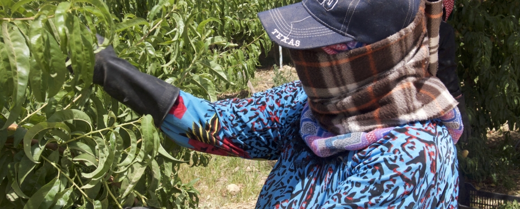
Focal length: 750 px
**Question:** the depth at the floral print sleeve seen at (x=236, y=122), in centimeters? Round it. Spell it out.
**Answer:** one hundred thirty-seven centimetres

